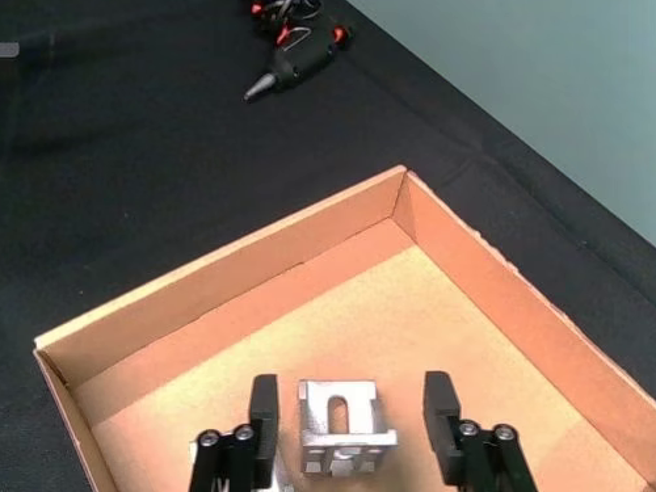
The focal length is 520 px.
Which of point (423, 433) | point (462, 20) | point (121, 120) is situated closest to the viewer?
point (423, 433)

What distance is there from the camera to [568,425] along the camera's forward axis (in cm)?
25.4

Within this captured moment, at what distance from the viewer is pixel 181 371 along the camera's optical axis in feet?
0.792

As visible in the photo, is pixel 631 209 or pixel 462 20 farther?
pixel 462 20

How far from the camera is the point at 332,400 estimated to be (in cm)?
24.0

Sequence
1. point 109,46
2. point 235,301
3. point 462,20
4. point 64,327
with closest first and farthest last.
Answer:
point 64,327, point 235,301, point 109,46, point 462,20

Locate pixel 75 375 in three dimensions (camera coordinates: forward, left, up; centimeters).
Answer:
(22.6, 11.1, -5.7)

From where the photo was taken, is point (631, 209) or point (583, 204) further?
point (631, 209)

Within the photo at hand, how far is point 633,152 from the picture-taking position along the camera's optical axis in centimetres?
59.5

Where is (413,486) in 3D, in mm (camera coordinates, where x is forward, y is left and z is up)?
(227, -37, -103)

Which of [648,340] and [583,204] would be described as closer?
[648,340]

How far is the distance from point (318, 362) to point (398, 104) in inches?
8.58

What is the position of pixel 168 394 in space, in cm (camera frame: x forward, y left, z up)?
(23.5, 7.2, -6.7)

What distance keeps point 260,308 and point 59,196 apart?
138 mm

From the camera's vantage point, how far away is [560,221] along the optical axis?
335 mm

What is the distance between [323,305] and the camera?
0.274 metres

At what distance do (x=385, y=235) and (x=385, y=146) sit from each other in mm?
81

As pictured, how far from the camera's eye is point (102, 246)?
27.8 cm

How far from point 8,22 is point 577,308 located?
1.486 feet

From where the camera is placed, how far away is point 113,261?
27.4 cm

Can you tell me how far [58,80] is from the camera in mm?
353

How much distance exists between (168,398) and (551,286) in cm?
21.9

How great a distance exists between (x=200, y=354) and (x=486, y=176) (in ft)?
0.723
